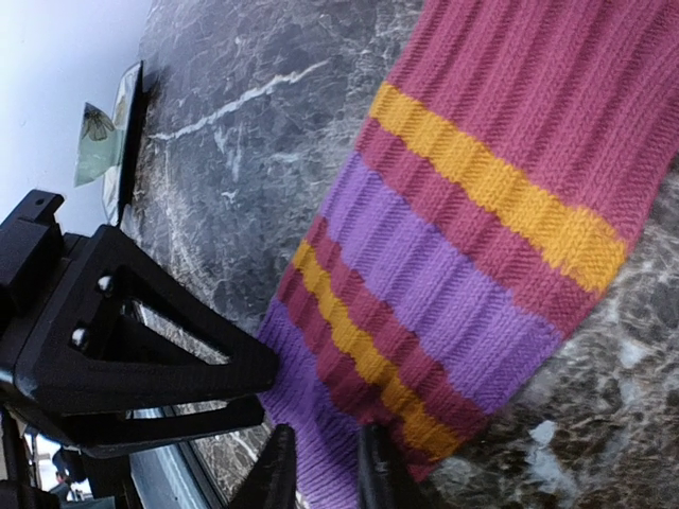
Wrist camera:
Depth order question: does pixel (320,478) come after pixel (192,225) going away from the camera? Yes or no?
no

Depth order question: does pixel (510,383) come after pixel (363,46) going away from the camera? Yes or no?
no

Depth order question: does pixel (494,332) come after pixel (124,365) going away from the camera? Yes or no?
no

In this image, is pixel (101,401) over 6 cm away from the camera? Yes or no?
yes

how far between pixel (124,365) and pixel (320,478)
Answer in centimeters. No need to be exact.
I'd say 7 cm.

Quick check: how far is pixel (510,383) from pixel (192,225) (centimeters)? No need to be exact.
Somewhere around 19 cm.

